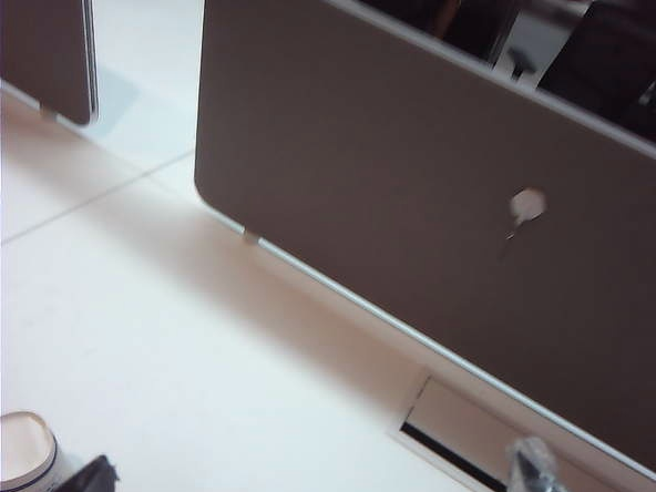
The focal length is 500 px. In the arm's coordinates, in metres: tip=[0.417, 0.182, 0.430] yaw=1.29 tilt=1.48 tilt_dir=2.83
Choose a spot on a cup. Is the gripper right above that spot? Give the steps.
Cup: at (22, 452)
Going straight down, the gripper lands: below the image
Error right in the image ≈ -0.164 m
Error up in the image ≈ 0.144 m
Image right, in the arm's axes = (cos(yaw), sin(yaw)) = (cos(1.29), sin(1.29)) = (0.277, 0.961)
Image up, in the arm's axes = (-sin(yaw), cos(yaw)) = (-0.961, 0.277)
Move = error right × image right + error up × image up = -0.164 × (0.277, 0.961) + 0.144 × (-0.961, 0.277) = (-0.184, -0.118) m
Target = tip + move = (0.417, 0.182) + (-0.184, -0.118) = (0.233, 0.064) m
Distance to move = √((-0.184)² + (-0.118)²) = 0.219 m
Lined up (within 0.02 m)? 0.219 ≥ 0.02, so no
